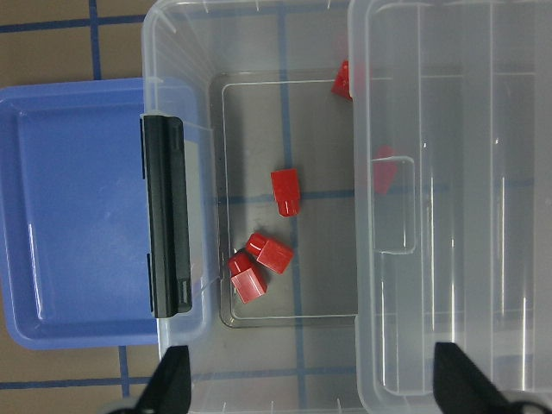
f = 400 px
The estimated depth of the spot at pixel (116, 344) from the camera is 0.519 m.
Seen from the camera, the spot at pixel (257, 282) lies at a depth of 0.491 m.
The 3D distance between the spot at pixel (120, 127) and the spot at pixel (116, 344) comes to 0.282 m.
